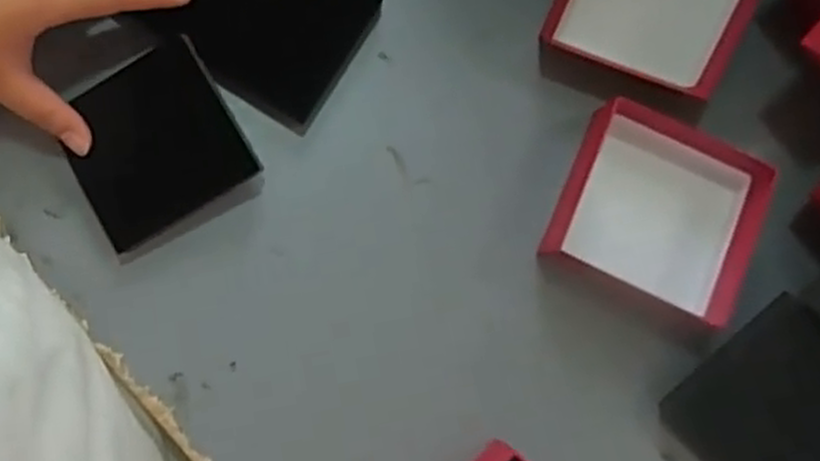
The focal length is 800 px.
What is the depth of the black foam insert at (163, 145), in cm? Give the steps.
Endpoints: (82, 192), (227, 106)
True size ≈ 8.8 cm
Size in pixels = √((227 − 82)² + (192 − 106)²) = 169 px
Depth = focal length × true size ÷ size in pixels = 800 × 8.8 ÷ 169 = 41.7 cm
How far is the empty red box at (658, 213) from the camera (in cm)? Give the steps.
Endpoints: (568, 176), (753, 254)
True size ≈ 10.3 cm
Size in pixels = √((753 − 568)² + (254 − 176)²) = 201 px
Depth = focal length × true size ÷ size in pixels = 800 × 10.3 ÷ 201 = 41.0 cm
